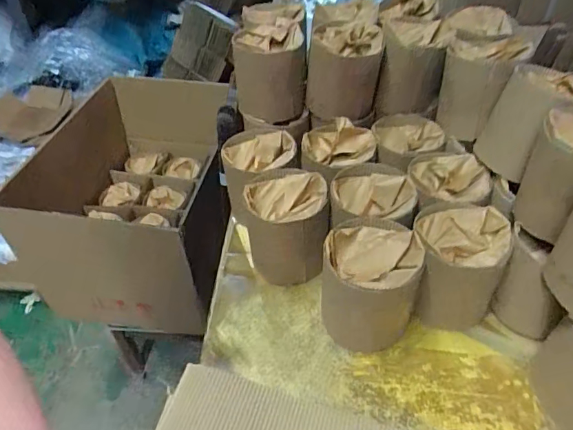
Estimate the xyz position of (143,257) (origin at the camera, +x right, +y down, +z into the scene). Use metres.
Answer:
(-0.270, 0.080, 0.841)

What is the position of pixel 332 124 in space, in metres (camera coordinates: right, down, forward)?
(0.069, -0.136, 0.669)

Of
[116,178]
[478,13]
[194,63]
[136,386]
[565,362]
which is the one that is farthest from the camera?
[194,63]

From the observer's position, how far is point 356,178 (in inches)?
23.76

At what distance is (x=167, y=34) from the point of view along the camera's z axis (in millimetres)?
1857

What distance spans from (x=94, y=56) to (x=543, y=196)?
79.61 inches

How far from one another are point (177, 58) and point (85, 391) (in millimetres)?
1231

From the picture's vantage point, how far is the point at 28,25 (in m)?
2.129

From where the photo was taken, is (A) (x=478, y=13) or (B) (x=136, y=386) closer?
(A) (x=478, y=13)

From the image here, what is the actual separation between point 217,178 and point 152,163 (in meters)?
0.554

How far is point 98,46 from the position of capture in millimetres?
1988

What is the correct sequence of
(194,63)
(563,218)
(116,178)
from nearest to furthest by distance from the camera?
(563,218) → (116,178) → (194,63)

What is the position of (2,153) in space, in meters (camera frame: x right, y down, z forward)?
(-1.099, -0.238, 1.723)

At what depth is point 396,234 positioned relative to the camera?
1.649 feet

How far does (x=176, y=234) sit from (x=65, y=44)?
168.0 centimetres

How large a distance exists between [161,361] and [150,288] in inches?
23.57

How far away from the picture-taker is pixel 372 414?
1.517ft

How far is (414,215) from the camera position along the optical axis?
54.3 cm

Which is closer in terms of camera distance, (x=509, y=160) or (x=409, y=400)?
(x=409, y=400)

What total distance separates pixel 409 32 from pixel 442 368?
48.2 centimetres

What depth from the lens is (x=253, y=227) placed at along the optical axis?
69.6 centimetres

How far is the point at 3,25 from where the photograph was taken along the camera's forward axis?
214.6 centimetres
